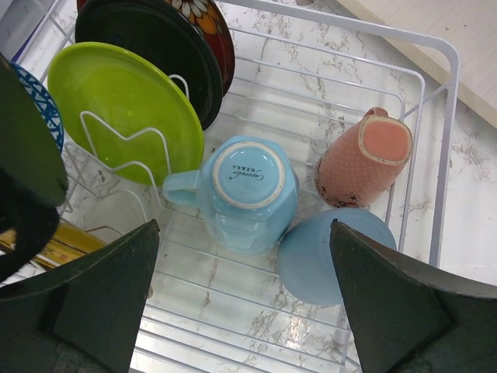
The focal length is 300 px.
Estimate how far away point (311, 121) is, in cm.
35.7
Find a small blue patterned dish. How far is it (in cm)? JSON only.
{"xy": [39, 93], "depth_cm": 23.7}
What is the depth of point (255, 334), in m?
0.293
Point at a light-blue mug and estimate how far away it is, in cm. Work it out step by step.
Location: (244, 190)
Opposite edges: (208, 160), (287, 226)
Apparent span = √((287 - 208)² + (226 - 160)²) = 103 px
Actual span ≈ 7.1 cm
Depth = focal length · actual span / apparent span = 300 · 7.1 / 103 = 20.7 cm
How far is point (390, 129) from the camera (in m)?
0.236
